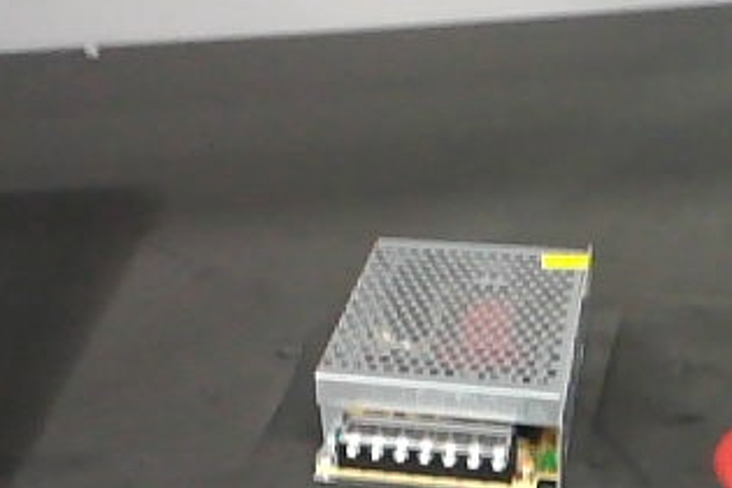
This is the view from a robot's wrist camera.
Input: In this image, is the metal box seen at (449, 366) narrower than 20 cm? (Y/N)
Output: Y
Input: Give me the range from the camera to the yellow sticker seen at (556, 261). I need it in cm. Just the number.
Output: 50.5
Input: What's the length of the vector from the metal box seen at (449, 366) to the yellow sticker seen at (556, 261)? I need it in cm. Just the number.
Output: 8.9
